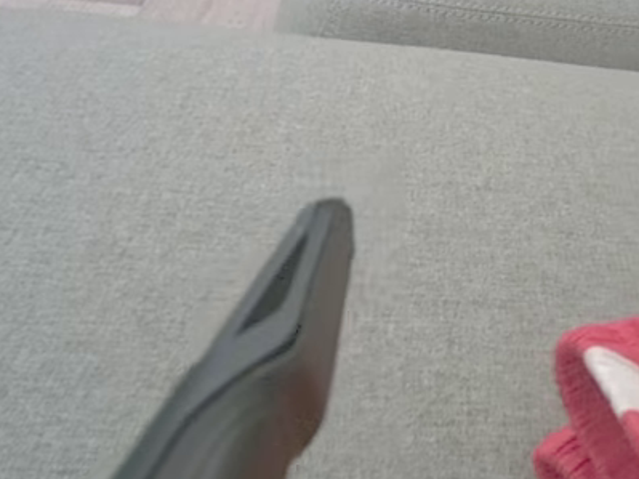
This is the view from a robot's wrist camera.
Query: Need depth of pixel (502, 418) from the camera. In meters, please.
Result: Pixel (502, 418) sits about 0.217 m away.
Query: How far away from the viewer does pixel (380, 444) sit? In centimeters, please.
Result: 21.3 cm or so.
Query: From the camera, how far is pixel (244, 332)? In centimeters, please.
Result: I'd say 8.7 cm.
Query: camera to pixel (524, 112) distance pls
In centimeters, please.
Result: Close to 35.0 cm.
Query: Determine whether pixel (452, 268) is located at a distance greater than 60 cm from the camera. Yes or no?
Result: no
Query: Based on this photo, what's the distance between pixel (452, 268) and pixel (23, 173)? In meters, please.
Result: 0.158 m or so.
